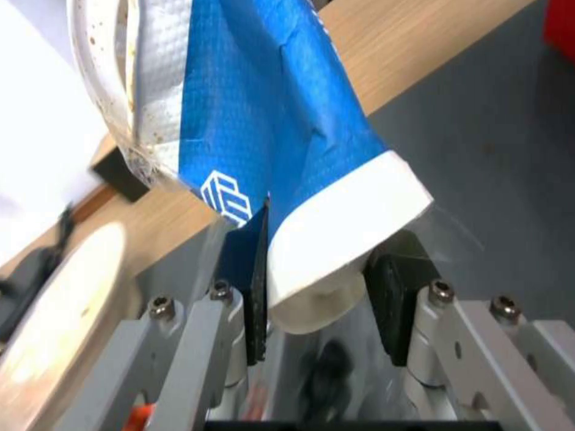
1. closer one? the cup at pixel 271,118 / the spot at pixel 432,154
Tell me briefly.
I'd say the cup at pixel 271,118.
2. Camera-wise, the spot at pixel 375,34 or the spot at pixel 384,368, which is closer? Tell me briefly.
That would be the spot at pixel 384,368.
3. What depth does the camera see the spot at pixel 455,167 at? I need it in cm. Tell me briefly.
I'd estimate 24.8 centimeters.
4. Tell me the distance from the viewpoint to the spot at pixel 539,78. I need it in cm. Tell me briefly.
Approximately 24.5 centimeters.
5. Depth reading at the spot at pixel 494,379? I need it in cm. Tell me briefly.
Approximately 5.9 centimeters.
